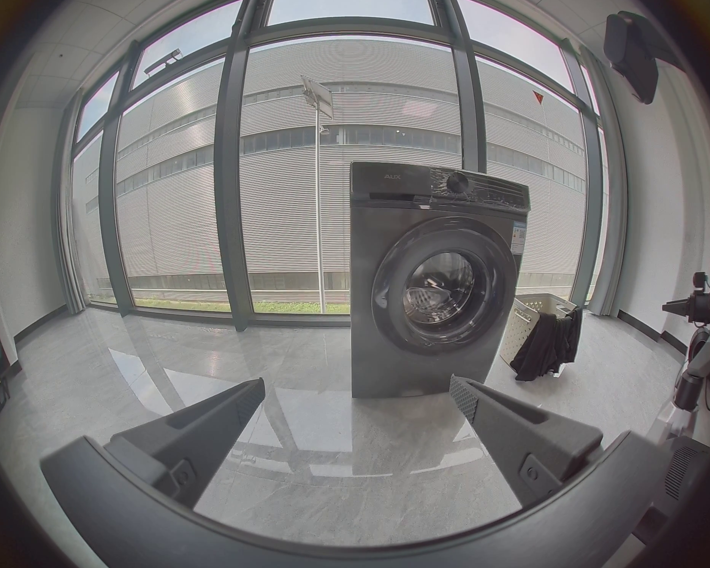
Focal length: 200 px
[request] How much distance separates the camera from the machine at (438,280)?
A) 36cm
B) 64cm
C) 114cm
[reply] B
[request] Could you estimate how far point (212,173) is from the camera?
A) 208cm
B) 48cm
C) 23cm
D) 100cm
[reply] D
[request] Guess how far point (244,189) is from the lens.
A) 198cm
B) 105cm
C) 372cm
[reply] B
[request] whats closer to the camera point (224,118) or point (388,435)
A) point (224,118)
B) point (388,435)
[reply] B
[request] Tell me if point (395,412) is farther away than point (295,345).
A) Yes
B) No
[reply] B
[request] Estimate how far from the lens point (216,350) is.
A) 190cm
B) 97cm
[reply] B
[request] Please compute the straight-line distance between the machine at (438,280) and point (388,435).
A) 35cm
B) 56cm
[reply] B
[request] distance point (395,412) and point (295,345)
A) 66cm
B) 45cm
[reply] A
